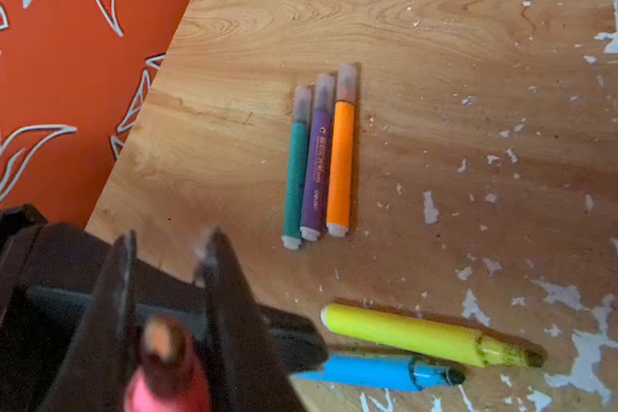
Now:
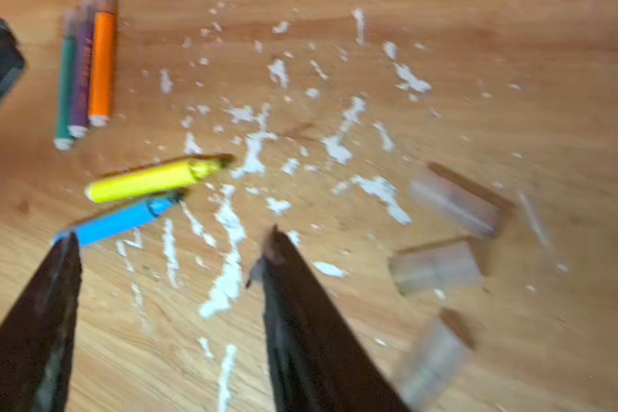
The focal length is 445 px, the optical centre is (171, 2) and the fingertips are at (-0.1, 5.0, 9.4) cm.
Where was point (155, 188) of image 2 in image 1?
[417, 348]
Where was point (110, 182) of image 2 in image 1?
[352, 314]
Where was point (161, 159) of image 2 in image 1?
[424, 311]
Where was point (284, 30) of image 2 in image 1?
out of view
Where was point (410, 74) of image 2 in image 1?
out of view
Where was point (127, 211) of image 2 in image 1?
[379, 365]
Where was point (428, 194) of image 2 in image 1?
out of view
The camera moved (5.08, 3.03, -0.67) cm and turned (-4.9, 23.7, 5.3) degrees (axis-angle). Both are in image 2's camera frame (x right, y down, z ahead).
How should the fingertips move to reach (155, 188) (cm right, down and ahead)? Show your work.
Same point in image 1: (417, 348)
Lens distortion: small
Without the rotation = (417, 348) rotated by (4.9, -23.7, -5.3) degrees = (228, 240)
Parallax in x = 228 - 155 = 73 px
Pixels from centre = 228 - 171 = 57 px
Depth = (focal length * move right - pixels from centre * move ahead) / parallax = (445 * 5.08 - 57 * (-0.67)) / 73 = (2260.6 - (-38.19)) / 73 = 2298.79 / 73 = 31.5 cm
Right of the camera: about -1.1 cm
Down from the camera: about 12.3 cm
Offset = (right, down, depth) - fingertips = (-1.1, 12.3, 31.5) - (-0.1, 5.0, 9.4) = (-1.0, 7.3, 22.1) cm
Between the fingers? no
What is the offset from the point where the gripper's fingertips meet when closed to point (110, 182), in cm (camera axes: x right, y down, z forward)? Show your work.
Same point in image 1: (352, 314)
Lens distortion: small
Without the rotation = (352, 314) rotated by (4.9, -23.7, -5.3) degrees = (177, 231)
Parallax in x = 177 - 110 = 67 px
Pixels from centre = 177 - 171 = 6 px
Depth = (focal length * move right - pixels from centre * move ahead) / parallax = (445 * 5.08 - 6 * (-0.67)) / 67 = (2260.6 - (-4.02)) / 67 = 2264.62 / 67 = 33.8 cm
Right of the camera: about -4.6 cm
Down from the camera: about 12.8 cm
Offset = (right, down, depth) - fingertips = (-4.6, 12.8, 33.8) - (-0.1, 5.0, 9.4) = (-4.5, 7.8, 24.4) cm
Between the fingers? no
